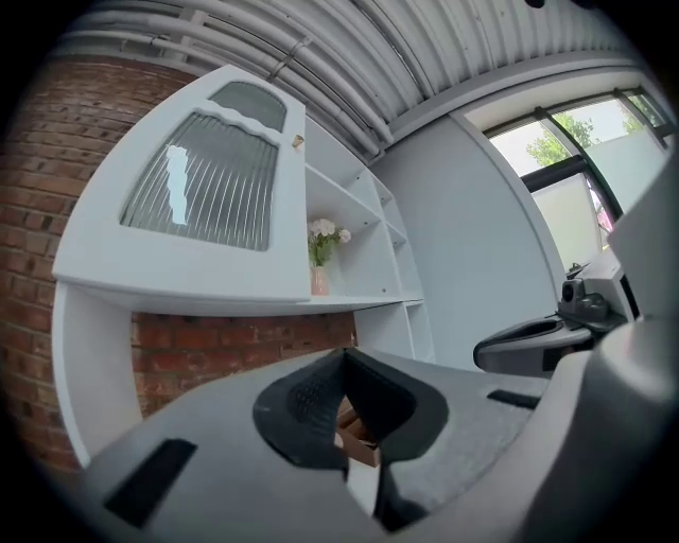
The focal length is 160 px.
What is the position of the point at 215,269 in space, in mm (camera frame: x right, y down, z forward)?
(-128, 0, 140)

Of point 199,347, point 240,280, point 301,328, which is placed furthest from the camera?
point 301,328

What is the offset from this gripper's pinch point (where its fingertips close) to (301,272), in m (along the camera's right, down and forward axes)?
(-0.062, -0.050, 0.110)

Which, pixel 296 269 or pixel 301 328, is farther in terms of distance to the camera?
pixel 301 328

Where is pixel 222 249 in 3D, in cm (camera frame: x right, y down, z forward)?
(-12.9, -2.2, 15.1)

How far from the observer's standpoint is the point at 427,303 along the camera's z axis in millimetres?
963

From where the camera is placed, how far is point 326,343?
1.987 feet

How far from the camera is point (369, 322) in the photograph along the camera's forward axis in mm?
602

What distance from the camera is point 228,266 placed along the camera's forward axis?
5.95 inches

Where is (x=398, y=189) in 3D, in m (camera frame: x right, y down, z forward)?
(0.490, -0.685, 1.238)

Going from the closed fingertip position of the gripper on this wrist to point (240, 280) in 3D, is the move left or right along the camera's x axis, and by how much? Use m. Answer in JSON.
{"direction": "left", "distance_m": 0.117}

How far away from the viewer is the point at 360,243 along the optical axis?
66.2cm

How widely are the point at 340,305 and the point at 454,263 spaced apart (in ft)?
2.988

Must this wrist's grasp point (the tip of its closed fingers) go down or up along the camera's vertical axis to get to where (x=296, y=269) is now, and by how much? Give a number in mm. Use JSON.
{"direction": "up", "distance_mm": 53}

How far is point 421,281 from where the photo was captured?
1013mm

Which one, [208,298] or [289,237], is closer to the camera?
[208,298]

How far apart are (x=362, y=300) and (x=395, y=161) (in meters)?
1.505

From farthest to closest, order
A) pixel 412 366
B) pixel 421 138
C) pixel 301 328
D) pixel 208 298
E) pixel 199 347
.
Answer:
pixel 421 138, pixel 301 328, pixel 199 347, pixel 208 298, pixel 412 366

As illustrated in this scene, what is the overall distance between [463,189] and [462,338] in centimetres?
98.9

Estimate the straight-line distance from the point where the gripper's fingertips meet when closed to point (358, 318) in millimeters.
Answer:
556

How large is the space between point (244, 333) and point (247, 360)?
7.7 cm

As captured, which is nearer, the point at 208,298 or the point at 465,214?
the point at 208,298

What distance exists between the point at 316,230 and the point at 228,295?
0.356m

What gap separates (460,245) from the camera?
0.871 metres

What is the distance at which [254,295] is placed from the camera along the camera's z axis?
0.536ft

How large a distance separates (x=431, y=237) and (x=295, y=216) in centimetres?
104.6

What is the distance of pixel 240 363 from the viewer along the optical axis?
366 millimetres
